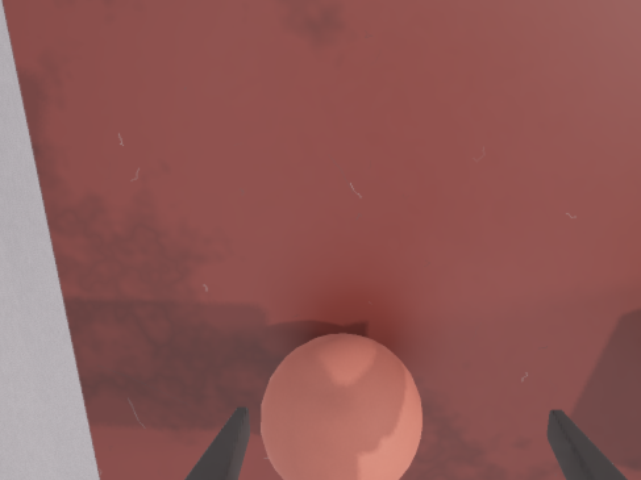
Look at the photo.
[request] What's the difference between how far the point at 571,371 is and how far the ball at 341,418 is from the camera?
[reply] About 3.8 cm.
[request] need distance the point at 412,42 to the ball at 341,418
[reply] About 11.7 cm.
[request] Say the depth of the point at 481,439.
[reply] About 23.8 cm.
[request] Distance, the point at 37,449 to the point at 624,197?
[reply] About 187.8 cm.
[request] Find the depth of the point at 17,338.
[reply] About 153.6 cm.
